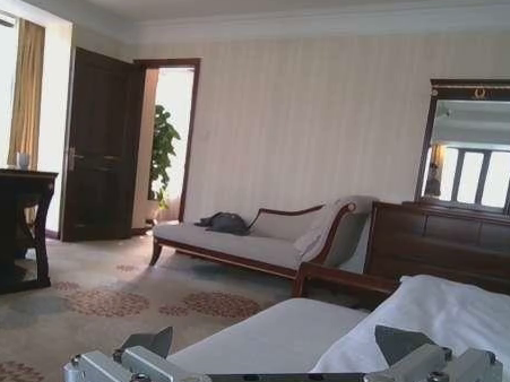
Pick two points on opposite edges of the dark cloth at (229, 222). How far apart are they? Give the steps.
Actual size ≈ 46.3 cm
Opposite edges: (201, 218), (247, 226)
Apparent size = √((247 - 201)² + (226 - 218)²) = 47 px
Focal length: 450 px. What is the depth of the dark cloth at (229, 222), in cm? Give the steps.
Depth = focal length × actual size / apparent size = 450 × 46.3 / 47 = 443.3 cm
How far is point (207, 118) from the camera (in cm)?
445.8
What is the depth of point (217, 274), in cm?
401.9
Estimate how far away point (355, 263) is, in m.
3.63
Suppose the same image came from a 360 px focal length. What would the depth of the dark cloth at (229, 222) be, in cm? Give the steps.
Depth = focal length × actual size / apparent size = 360 × 46.3 / 47 = 354.6 cm
